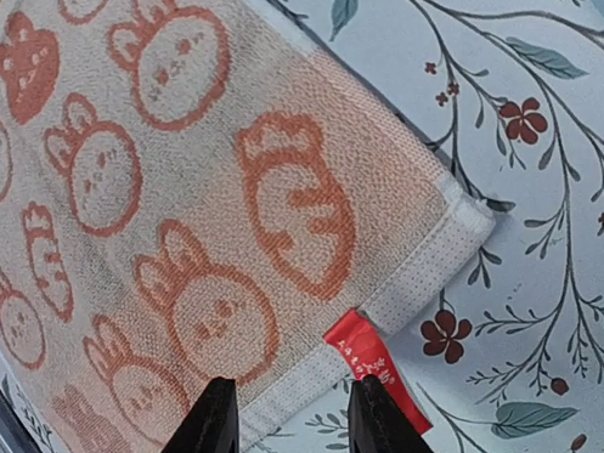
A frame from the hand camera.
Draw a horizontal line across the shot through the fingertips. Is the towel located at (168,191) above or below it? In the shot, the towel located at (168,191) is above the fingertips.
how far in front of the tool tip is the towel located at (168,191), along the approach The towel located at (168,191) is 3.1 in ahead.
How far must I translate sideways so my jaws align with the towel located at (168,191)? Around 1.9 in to the left.
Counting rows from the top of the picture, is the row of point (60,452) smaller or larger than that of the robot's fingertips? The row number is larger for point (60,452).
